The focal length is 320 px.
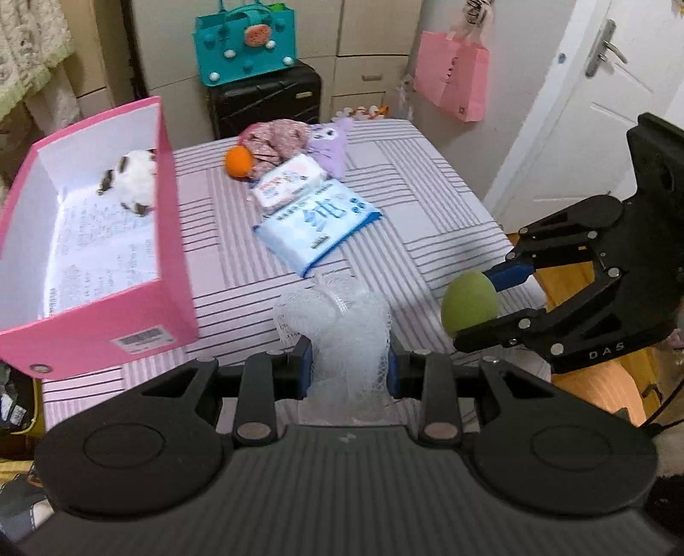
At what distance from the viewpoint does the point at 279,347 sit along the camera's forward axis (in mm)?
274

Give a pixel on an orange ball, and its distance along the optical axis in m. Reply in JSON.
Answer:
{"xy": [240, 161], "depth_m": 0.363}

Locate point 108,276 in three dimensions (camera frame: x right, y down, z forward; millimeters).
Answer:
(-260, 13, 281)

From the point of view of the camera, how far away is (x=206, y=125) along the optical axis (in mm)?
1038

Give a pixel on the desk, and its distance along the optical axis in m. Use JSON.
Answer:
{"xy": [427, 180], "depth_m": 0.435}

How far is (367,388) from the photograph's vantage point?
0.119 metres

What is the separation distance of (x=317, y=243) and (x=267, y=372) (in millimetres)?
238

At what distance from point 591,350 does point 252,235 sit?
32.3 cm

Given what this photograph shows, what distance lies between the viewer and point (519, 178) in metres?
0.991

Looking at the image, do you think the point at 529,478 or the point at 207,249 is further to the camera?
the point at 207,249

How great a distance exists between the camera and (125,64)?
838mm

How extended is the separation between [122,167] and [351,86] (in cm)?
113.6

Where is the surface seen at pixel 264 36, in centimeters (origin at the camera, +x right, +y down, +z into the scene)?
(-22.4, -63.0, 69.8)

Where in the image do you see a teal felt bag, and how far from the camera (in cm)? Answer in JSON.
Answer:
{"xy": [246, 43], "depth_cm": 69.3}

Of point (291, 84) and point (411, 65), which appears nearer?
point (291, 84)

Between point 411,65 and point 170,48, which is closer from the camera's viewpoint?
point 170,48

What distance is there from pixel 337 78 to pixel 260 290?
1.125m

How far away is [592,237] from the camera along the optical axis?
161 mm

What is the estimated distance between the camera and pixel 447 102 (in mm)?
960

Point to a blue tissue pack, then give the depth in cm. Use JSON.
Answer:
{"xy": [318, 225], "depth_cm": 33.8}

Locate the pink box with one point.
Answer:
(170, 239)

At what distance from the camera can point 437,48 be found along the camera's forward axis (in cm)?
89.6

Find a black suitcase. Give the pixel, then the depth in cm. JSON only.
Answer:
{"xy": [265, 102], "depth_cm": 85.4}
